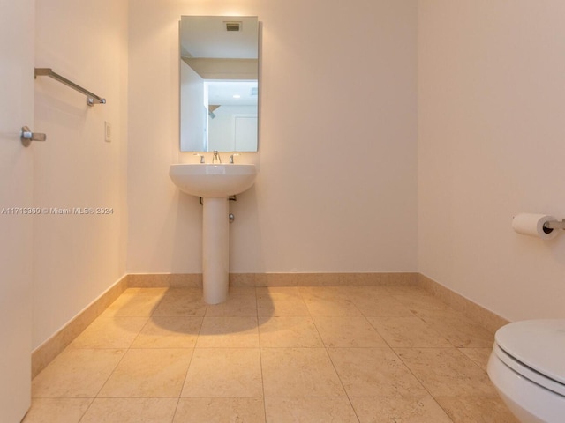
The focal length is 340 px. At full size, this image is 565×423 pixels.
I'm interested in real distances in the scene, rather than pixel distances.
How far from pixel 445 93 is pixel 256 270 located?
1.68 meters

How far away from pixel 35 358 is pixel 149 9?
2170mm

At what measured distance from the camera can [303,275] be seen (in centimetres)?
239

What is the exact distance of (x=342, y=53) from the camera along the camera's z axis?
236cm

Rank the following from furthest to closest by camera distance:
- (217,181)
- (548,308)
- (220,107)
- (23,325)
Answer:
1. (220,107)
2. (217,181)
3. (548,308)
4. (23,325)

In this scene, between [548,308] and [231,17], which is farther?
[231,17]

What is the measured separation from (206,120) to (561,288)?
2104 mm

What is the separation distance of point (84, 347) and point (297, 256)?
1365 millimetres

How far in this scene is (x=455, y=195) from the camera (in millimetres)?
1958

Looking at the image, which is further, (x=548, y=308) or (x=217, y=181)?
(x=217, y=181)

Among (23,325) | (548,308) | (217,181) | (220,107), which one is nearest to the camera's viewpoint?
(23,325)

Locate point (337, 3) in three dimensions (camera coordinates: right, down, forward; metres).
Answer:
(0.39, -1.46, 2.35)

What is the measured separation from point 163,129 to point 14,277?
152cm

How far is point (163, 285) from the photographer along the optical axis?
232 cm

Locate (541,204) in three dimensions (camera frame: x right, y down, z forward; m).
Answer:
(1.05, -0.03, 1.36)

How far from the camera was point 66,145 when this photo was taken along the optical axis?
4.96ft

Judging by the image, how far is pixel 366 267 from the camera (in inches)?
95.3

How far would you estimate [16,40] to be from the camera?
0.98 meters

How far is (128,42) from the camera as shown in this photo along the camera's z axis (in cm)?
226

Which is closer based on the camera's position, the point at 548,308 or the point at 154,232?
the point at 548,308

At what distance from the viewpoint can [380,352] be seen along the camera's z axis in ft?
4.79

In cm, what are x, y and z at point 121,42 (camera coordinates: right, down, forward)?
(-103, -108, 215)

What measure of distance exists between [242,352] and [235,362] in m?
0.09
